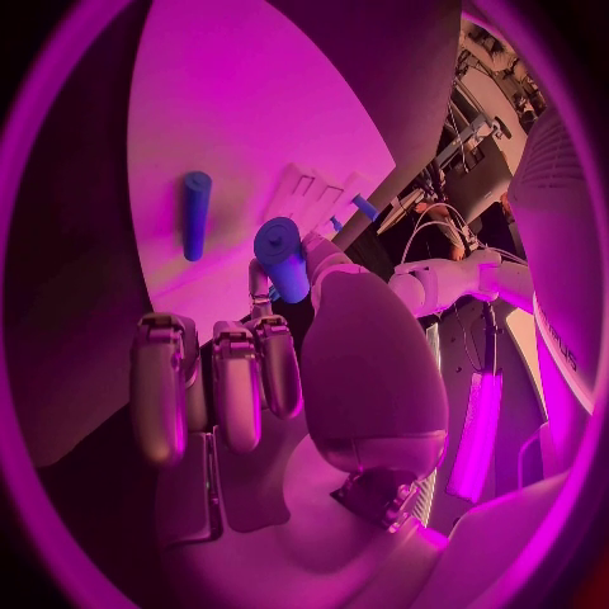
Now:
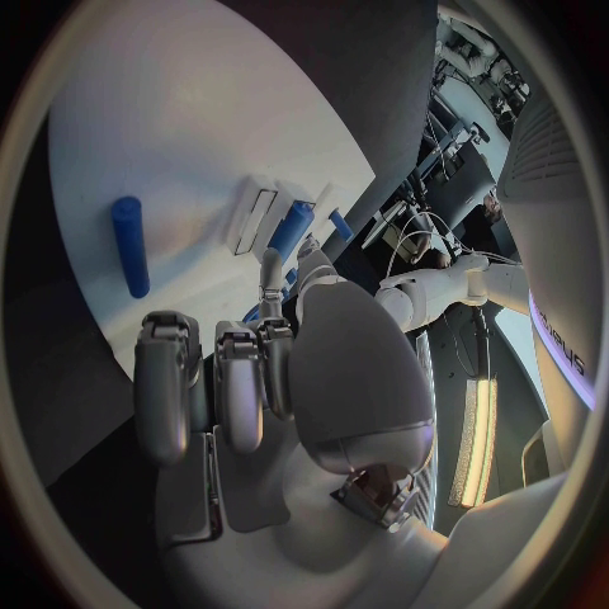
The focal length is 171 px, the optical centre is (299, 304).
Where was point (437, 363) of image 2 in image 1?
[445, 357]
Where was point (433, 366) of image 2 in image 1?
[441, 359]
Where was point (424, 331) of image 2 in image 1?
[435, 323]
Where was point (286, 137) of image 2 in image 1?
[324, 133]
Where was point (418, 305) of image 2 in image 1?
[430, 293]
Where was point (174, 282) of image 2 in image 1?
[218, 250]
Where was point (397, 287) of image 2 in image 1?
[411, 273]
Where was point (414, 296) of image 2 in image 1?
[426, 283]
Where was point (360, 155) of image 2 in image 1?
[383, 147]
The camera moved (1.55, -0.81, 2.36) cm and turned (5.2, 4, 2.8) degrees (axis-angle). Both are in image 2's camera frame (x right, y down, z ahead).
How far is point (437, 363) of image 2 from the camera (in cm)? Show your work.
In image 1: (445, 357)
Lens distortion: too large to triangulate
Estimated depth ~ 205.4 cm
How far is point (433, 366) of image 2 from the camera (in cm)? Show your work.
In image 1: (441, 359)
Lens distortion: too large to triangulate
Estimated depth ~ 210.2 cm
